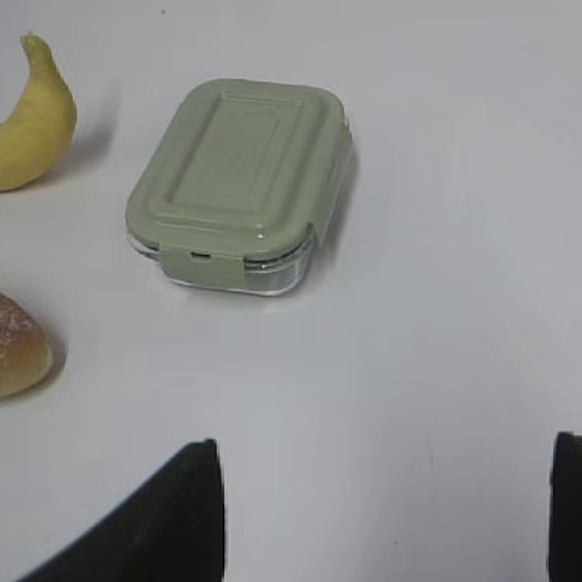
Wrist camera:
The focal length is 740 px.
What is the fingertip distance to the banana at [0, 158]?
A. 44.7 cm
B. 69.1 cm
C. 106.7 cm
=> A
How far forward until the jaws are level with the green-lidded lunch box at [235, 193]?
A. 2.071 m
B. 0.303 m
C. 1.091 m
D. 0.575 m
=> B
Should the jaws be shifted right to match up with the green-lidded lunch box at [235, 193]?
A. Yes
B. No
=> B
